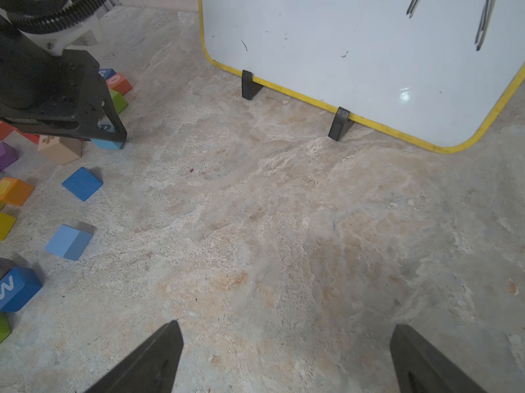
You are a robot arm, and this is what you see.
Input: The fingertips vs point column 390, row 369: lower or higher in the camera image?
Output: higher
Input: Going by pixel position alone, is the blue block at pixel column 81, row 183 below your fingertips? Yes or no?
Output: no
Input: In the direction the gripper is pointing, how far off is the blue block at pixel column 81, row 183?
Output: 19.4 cm
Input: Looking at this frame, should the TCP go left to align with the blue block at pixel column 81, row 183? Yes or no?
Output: yes
